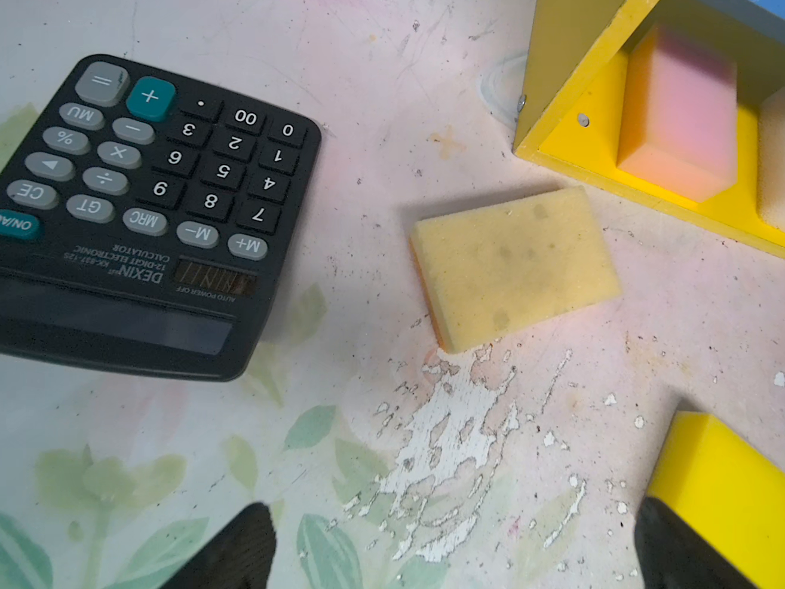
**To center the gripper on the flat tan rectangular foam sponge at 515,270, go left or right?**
right

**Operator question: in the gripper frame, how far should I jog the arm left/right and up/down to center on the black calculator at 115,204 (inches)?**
left by 5.8 inches, up by 1.5 inches

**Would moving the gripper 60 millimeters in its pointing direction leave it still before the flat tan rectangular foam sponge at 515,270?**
yes

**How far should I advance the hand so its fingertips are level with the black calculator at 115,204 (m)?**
~0.116 meters

